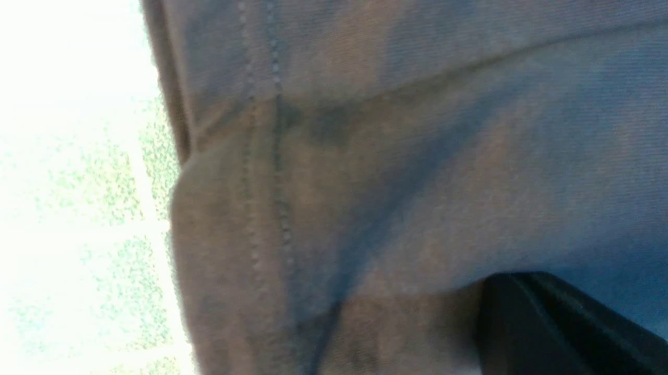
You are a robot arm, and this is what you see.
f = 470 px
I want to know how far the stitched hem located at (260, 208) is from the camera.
0.104 m
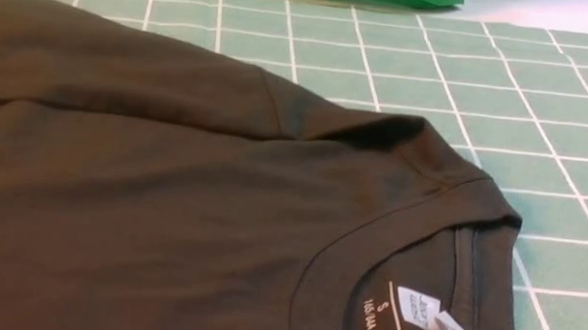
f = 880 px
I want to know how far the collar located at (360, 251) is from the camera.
0.403 m
